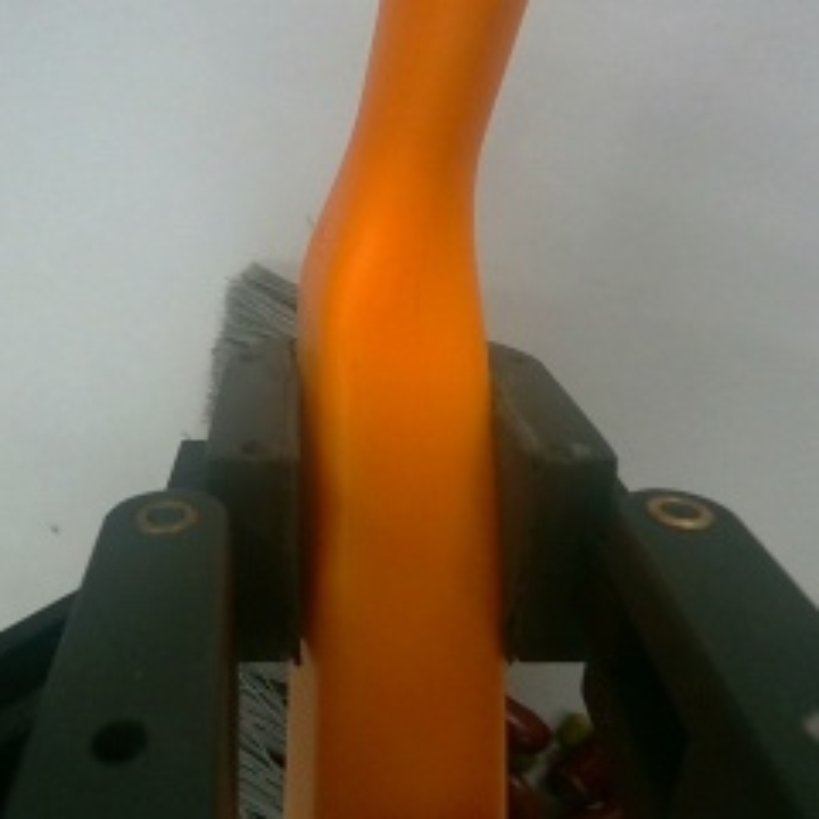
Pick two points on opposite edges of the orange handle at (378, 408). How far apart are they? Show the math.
Physical size ≈ 2.0 cm
Edges: (303, 406), (488, 411)
Apparent size = √((488 − 303)² + (411 − 406)²) = 185 px
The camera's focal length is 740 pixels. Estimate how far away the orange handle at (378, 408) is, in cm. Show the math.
Depth = focal length × physical size ÷ apparent size = 740 × 2.0 ÷ 185 = 8.0 cm
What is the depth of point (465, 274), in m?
0.080
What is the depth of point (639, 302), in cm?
13.1
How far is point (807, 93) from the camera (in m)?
0.132
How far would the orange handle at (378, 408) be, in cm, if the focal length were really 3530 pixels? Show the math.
Depth = focal length × physical size ÷ apparent size = 3530 × 2.0 ÷ 185 = 38.2 cm
